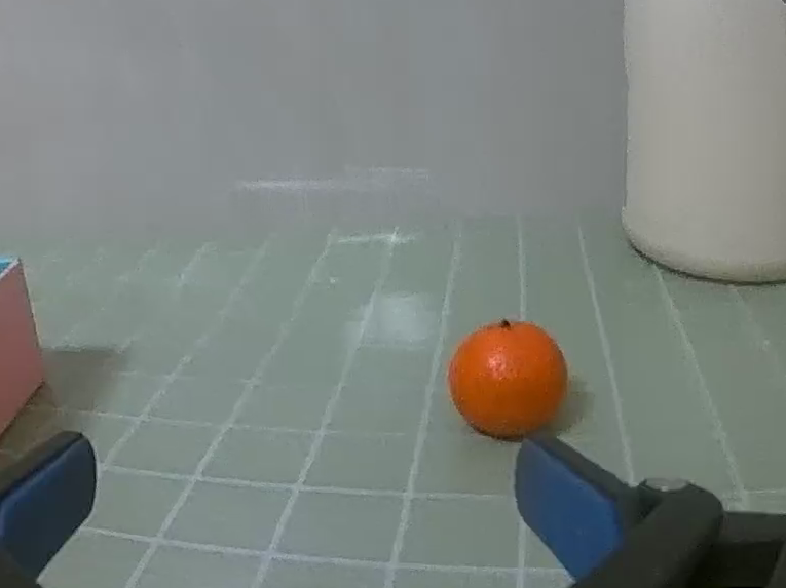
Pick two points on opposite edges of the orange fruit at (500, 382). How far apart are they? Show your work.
Physical size ≈ 4.0 cm
Opposite edges: (455, 405), (561, 353)
Apparent size = √((561 - 455)² + (405 - 353)²) = 118 px
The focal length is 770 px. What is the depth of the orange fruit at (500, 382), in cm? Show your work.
Distance from the camera = focal length · physical size / apparent size = 770 · 4.0 / 118 = 26.1 cm
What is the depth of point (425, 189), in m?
0.499
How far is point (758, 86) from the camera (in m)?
0.299
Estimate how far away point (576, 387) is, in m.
0.277
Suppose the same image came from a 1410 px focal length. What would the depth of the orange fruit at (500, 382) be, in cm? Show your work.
Distance from the camera = focal length · physical size / apparent size = 1410 · 4.0 / 118 = 47.8 cm
